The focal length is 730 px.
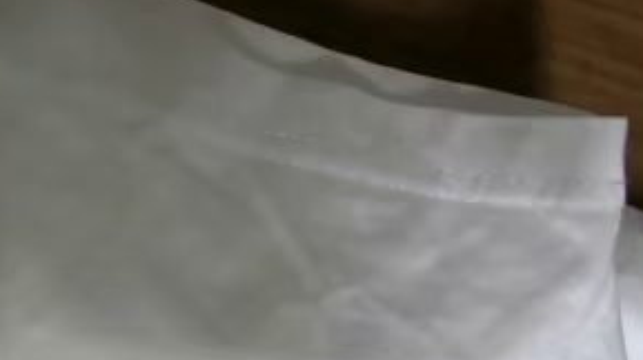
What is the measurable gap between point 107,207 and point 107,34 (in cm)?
3.8

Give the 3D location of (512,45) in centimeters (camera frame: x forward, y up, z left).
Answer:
(19.5, 3.5, -5.0)

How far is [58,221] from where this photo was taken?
15.6 cm

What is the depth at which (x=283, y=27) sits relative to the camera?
174 millimetres

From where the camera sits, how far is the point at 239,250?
0.548 feet

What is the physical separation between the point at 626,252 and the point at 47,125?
0.157 meters

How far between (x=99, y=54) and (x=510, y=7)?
4.19 inches

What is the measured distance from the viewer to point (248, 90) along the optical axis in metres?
0.163

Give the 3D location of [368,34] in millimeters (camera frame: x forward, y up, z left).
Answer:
(182, 36, -11)

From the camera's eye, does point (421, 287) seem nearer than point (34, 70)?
No

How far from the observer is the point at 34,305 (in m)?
0.156

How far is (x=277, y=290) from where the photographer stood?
0.169 meters

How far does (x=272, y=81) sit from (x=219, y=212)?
0.106ft

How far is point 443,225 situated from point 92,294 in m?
0.083

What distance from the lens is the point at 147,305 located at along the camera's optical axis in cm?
16.2

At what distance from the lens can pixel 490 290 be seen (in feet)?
0.581

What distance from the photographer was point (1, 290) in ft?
0.504

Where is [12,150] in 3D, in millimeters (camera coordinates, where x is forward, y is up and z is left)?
(152, 7, 68)

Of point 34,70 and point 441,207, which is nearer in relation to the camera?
point 34,70

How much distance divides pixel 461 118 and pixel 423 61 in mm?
25
